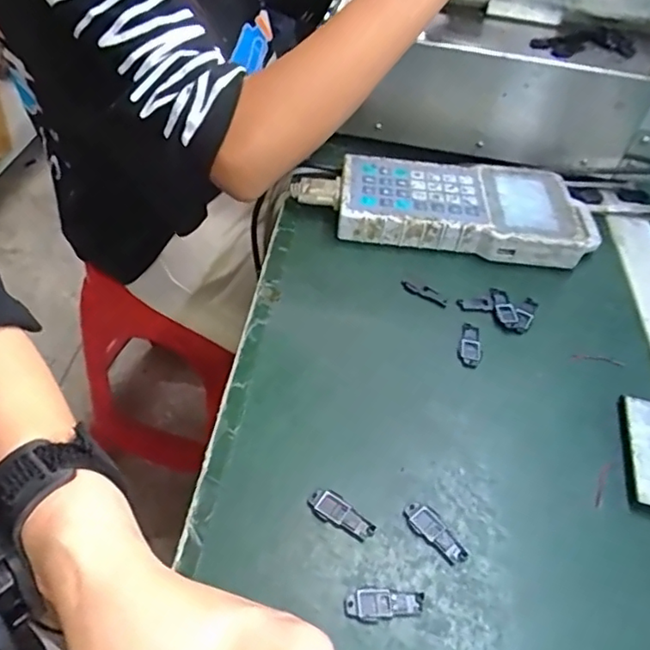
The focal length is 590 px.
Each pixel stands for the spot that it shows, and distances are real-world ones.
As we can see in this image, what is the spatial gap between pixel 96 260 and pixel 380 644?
0.656m

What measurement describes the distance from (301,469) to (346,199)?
9.31 inches

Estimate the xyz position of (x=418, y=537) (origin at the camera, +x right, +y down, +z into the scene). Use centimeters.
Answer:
(5.2, 11.8, 32.7)

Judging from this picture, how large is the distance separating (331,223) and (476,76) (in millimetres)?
193

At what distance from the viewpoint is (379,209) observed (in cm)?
48.2

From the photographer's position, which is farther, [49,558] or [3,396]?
[3,396]

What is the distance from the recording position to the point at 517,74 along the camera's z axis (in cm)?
50.0

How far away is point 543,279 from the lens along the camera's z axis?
485 mm

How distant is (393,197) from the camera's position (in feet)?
1.622

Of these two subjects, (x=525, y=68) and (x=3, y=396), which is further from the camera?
(x=525, y=68)

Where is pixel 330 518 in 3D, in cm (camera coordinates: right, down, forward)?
(0.3, 10.8, 33.0)

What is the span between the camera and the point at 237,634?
0.193 m

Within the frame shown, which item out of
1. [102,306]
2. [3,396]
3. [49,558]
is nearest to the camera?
[49,558]

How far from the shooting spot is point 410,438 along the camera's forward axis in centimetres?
37.1

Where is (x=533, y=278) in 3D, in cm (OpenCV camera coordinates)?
(17.0, -3.8, 48.2)

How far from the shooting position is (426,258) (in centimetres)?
49.3

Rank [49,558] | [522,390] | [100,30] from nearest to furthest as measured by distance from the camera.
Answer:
[49,558] → [522,390] → [100,30]

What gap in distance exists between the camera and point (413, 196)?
1.640ft

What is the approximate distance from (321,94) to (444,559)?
562 mm

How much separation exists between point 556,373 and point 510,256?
0.377 ft

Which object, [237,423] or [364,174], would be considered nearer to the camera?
[237,423]

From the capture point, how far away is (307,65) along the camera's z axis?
0.716 metres

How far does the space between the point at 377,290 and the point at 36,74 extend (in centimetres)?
45.9
